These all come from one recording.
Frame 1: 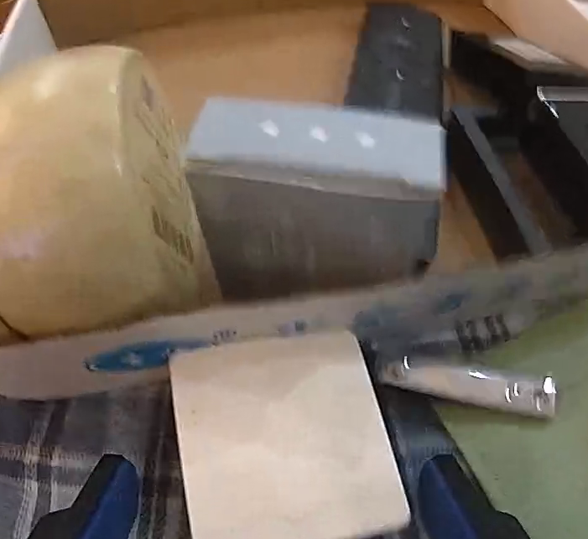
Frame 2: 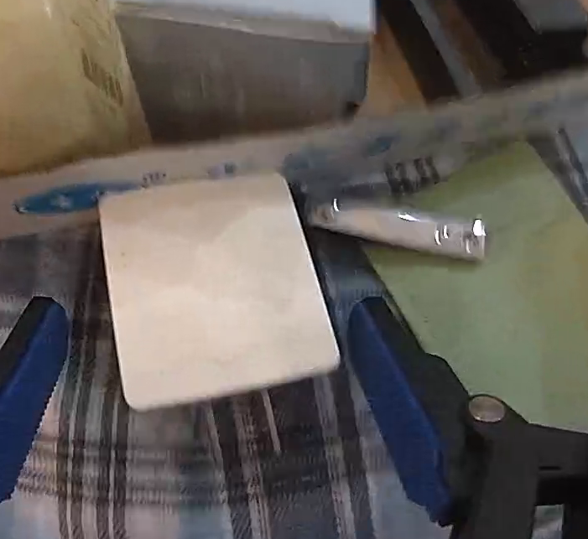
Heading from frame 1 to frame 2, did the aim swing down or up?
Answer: down
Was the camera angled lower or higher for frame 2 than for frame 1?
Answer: lower
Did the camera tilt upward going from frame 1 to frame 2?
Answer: no
